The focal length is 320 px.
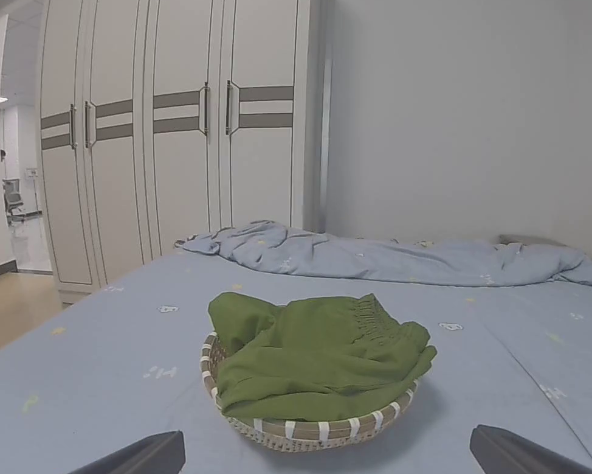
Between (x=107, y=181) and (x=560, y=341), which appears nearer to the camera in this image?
(x=560, y=341)

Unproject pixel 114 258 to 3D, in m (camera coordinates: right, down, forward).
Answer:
(-1.027, 0.096, 1.659)

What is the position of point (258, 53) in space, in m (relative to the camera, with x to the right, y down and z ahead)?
(-0.177, -0.826, 1.334)

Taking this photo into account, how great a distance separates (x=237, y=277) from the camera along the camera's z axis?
0.900 m

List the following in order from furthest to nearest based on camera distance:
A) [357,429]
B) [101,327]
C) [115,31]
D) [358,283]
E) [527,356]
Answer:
[115,31]
[358,283]
[101,327]
[527,356]
[357,429]

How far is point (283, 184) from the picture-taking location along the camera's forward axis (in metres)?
1.446

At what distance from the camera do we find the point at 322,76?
5.848 feet

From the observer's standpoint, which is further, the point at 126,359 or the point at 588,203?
the point at 588,203

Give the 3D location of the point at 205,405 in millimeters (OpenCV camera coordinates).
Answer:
(-125, 219, 375)

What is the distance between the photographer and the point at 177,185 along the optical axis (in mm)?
1513

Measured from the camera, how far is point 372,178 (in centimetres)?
189.1

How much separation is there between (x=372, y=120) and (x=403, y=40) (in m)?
0.542

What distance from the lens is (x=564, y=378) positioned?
382 mm

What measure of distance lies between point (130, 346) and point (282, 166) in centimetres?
107.3

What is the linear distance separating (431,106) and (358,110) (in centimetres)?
44.3

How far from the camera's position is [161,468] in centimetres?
7.3

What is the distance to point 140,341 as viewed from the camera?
20.92 inches

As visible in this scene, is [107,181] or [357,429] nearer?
[357,429]

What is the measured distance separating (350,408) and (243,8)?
161.8cm

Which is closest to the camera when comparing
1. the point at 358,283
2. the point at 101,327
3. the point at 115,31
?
the point at 101,327

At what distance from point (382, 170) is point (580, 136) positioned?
4.319ft

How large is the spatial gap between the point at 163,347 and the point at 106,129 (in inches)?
57.34

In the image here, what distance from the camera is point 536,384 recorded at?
0.383 meters
